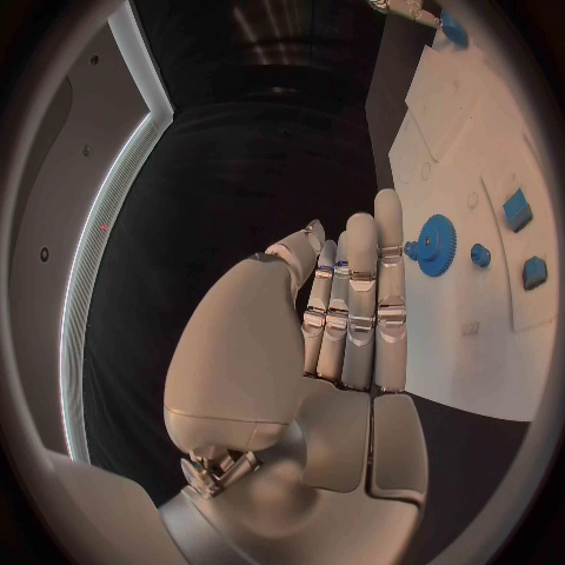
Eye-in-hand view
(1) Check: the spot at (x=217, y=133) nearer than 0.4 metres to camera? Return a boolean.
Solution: False
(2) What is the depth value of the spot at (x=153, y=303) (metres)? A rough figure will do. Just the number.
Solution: 0.63
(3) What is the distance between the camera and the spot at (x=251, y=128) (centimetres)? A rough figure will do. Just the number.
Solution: 83
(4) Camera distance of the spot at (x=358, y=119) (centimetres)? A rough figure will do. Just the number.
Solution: 80
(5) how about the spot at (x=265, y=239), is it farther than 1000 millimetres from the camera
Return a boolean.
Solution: False
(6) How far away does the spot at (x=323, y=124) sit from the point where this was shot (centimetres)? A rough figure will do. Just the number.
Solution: 80
